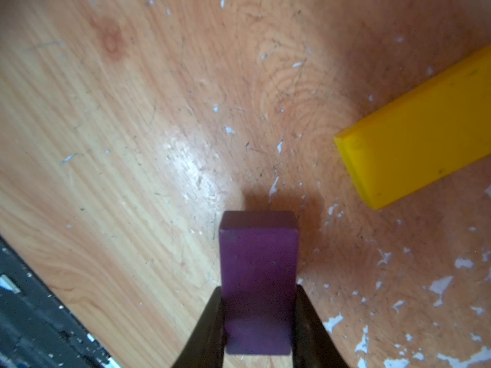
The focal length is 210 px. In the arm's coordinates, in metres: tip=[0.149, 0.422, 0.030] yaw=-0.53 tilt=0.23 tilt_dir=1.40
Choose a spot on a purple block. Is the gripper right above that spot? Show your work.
Purple block: pixel (259, 271)
Where the gripper would land: (260, 298)
Offset right in the image ≈ 0.001 m
Offset up in the image ≈ 0.022 m
Image right, in the arm's axes = (cos(yaw), sin(yaw)) = (cos(-0.53), sin(-0.53)) = (0.863, -0.506)
Image up, in the arm's axes = (-sin(yaw), cos(yaw)) = (0.506, 0.863)
Move = offset right × image right + offset up × image up = 0.001 × (0.863, -0.506) + 0.022 × (0.506, 0.863) = (0.012, 0.018) m
Target = tip + move = (0.149, 0.422) + (0.012, 0.018) = (0.161, 0.440) m
Distance to move = √(0.012² + 0.018²) = 0.022 m
Lined up (within 0.02 m)? 0.022 ≥ 0.02, so no
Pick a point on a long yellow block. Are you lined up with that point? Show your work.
Long yellow block: pixel (438, 124)
Where the gripper would land: (260, 298)
Offset right in the image ≈ 0.063 m
Offset up in the image ≈ 0.073 m
Image right, in the arm's axes = (cos(yaw), sin(yaw)) = (cos(-0.53), sin(-0.53)) = (0.863, -0.506)
Image up, in the arm's axes = (-sin(yaw), cos(yaw)) = (0.506, 0.863)
Move = offset right × image right + offset up × image up = 0.063 × (0.863, -0.506) + 0.073 × (0.506, 0.863) = (0.091, 0.031) m
Target = tip + move = (0.149, 0.422) + (0.091, 0.031) = (0.240, 0.453) m
Distance to move = √(0.091² + 0.031²) = 0.096 m
Lined up (within 0.02 m)? 0.096 ≥ 0.02, so no
